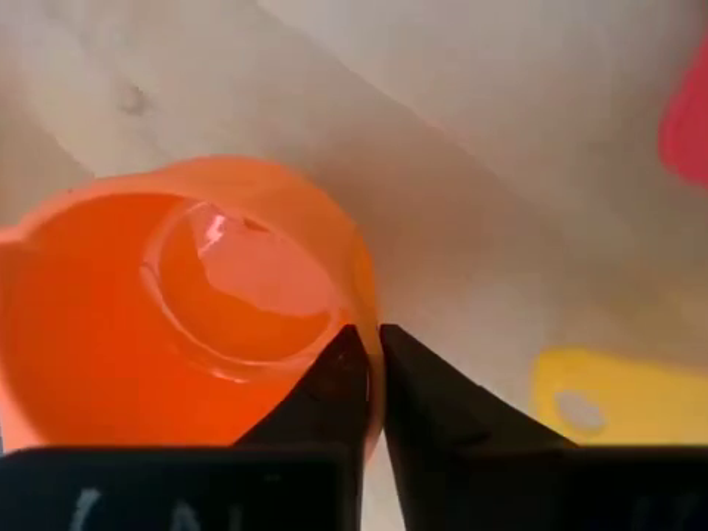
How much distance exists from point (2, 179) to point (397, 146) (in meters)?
0.204

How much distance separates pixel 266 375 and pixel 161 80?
103 millimetres

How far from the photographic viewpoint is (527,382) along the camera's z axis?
0.132m

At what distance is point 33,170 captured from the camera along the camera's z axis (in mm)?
207

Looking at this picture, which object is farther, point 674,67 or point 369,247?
point 369,247

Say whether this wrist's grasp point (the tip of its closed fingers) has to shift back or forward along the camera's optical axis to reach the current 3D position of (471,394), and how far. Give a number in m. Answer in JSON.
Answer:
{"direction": "back", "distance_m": 0.038}

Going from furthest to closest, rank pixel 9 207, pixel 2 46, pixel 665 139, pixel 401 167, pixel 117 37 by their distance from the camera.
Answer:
pixel 9 207 → pixel 2 46 → pixel 117 37 → pixel 401 167 → pixel 665 139

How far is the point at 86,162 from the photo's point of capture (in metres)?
0.188

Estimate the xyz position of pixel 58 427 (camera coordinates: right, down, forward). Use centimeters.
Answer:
(-7.0, 3.8, 10.8)

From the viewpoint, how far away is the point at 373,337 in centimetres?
9.6

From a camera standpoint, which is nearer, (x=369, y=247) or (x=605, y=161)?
(x=605, y=161)

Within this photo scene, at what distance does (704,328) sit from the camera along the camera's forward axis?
108 mm

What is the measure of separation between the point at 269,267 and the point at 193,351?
0.034 meters

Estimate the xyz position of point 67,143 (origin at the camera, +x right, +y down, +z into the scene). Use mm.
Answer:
(-118, -50, 190)

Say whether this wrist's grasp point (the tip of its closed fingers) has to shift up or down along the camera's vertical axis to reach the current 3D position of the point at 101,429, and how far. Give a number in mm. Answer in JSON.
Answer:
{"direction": "down", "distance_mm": 20}

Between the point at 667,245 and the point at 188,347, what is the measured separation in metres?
0.124

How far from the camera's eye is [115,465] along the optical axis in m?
0.034

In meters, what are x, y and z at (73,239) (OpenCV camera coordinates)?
(-0.065, -0.006, 0.107)

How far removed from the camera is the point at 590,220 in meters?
0.112

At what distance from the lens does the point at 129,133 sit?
17.2 centimetres

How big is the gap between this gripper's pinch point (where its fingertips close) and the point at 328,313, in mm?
28

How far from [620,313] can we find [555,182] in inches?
1.38

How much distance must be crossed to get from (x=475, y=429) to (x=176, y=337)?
3.96 inches

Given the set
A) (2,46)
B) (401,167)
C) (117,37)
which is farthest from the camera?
(2,46)

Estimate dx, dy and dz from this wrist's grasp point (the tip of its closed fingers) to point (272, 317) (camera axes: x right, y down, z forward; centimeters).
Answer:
(-2.9, -0.5, 2.8)

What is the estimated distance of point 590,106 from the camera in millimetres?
104

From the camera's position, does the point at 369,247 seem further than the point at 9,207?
No
